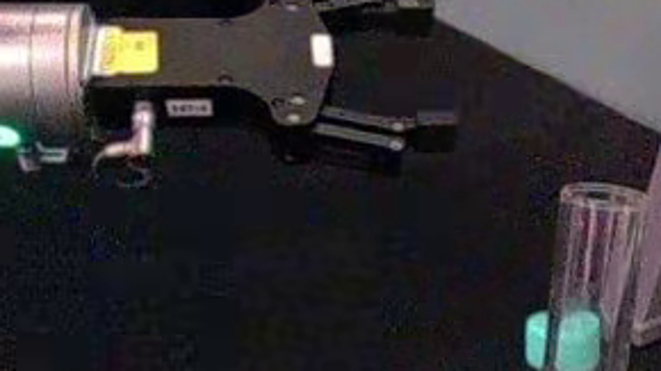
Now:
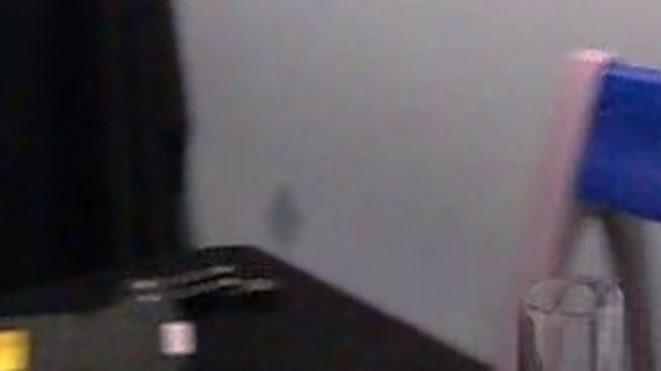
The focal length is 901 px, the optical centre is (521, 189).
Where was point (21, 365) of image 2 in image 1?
[156, 66]
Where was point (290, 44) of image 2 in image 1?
out of view
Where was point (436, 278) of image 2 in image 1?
[594, 32]
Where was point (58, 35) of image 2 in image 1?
out of view
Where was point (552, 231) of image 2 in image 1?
out of view
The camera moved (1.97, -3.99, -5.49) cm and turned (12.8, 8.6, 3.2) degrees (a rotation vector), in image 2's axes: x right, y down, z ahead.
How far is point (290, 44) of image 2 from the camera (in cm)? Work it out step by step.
Same point in image 1: out of view, so can't triangulate
Estimated depth: about 84.4 cm
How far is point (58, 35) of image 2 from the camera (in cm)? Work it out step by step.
Same point in image 1: out of view, so can't triangulate
Estimated depth: about 96.6 cm
